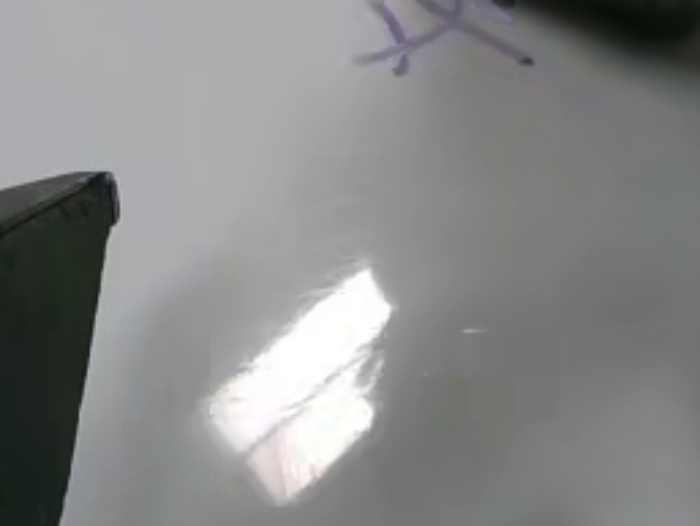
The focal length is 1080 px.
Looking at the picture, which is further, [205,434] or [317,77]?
[317,77]

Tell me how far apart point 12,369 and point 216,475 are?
0.226ft

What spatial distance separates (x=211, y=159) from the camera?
16.3cm

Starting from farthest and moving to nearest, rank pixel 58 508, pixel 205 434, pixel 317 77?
pixel 317 77 → pixel 205 434 → pixel 58 508

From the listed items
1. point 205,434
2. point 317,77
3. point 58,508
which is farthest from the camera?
point 317,77

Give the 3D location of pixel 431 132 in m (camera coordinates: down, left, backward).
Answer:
(-0.021, -0.013, -0.174)

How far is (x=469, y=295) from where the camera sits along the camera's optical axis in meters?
0.163

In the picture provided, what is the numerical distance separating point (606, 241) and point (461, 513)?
5.1 cm

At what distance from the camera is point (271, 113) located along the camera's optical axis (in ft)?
0.554

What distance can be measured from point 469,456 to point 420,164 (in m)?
0.046

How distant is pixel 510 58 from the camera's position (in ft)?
0.604

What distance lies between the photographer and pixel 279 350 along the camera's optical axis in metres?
0.153

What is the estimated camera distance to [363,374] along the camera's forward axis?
0.507 feet

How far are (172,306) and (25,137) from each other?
0.109 feet

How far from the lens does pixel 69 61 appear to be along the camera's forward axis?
16.3cm

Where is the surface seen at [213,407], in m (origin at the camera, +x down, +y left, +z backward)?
(0.019, 0.018, -0.148)

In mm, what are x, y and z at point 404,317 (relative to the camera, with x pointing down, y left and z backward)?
(8, -8, -160)

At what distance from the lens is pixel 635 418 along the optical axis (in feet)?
0.527

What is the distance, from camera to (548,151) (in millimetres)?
178

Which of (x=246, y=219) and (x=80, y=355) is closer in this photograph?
(x=80, y=355)

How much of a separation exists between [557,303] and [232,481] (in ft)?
0.183
